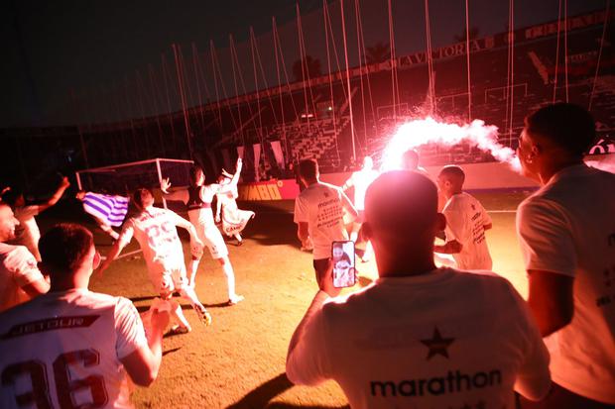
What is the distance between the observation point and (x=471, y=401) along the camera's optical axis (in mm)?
1174

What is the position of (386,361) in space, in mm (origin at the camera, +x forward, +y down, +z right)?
(1160, 558, 279)

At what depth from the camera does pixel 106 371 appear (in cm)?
192

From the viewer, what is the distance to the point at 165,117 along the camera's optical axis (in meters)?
36.1

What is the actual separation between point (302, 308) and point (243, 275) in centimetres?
248

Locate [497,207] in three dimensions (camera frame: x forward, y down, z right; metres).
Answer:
(12.18, 0.11, 7.05)

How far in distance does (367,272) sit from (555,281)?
19.3ft

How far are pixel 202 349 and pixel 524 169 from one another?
15.7 ft

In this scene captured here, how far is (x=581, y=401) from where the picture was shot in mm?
1750

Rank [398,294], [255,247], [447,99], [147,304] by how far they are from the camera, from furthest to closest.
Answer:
[447,99] > [255,247] > [147,304] > [398,294]

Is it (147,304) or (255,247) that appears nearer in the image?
(147,304)

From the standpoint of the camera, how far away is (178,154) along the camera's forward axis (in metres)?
34.8

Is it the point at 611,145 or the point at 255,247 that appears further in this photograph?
the point at 611,145

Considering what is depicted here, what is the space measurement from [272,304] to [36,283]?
3698 mm

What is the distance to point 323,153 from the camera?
27.0 m

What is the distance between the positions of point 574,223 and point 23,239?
9.21 meters

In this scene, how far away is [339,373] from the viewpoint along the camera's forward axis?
4.16 feet

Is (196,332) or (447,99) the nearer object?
(196,332)

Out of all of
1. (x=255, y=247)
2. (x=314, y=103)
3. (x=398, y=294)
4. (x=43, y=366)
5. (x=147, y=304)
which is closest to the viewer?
(x=398, y=294)

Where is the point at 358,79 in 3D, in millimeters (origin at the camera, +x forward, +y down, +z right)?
(27266, -10387, 4246)

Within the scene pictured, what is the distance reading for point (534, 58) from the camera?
22.5m

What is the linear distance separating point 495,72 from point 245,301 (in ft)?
82.2

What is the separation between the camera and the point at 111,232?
11.4 metres
